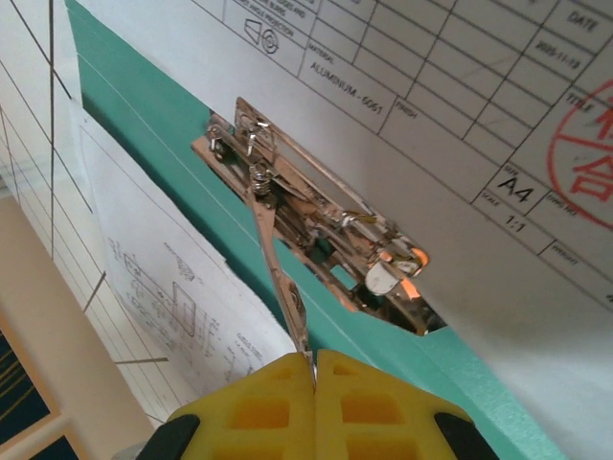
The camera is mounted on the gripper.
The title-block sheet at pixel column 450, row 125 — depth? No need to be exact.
8cm

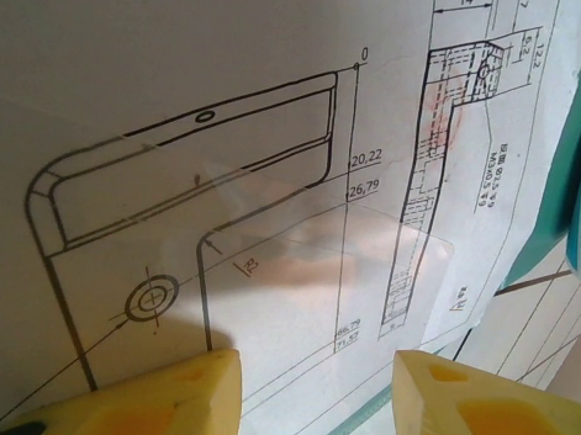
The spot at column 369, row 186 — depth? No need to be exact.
10cm

